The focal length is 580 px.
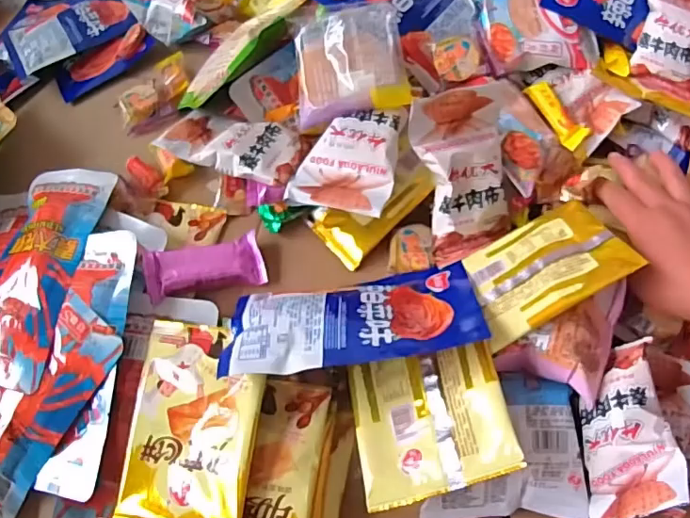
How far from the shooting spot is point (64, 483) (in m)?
0.363

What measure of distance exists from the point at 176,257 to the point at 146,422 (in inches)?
5.15

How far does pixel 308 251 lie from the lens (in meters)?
0.485

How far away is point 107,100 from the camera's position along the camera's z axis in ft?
1.843

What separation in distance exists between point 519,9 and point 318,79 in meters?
0.194

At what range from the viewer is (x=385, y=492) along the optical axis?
0.344 m

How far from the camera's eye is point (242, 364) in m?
0.366

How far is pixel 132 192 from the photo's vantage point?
49.4cm

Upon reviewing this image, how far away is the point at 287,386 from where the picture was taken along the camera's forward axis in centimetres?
40.1

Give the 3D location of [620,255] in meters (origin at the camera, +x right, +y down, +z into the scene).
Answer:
(0.188, -0.004, 0.367)

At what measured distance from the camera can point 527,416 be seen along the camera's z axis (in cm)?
37.0

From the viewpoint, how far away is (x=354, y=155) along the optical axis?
452mm

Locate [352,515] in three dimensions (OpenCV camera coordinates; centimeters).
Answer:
(0.0, 17.2, 36.7)

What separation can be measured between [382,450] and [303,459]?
5.3 cm

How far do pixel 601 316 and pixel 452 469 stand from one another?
0.161m

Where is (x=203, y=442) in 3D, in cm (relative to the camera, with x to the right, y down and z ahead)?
(-9.8, 11.9, 36.8)
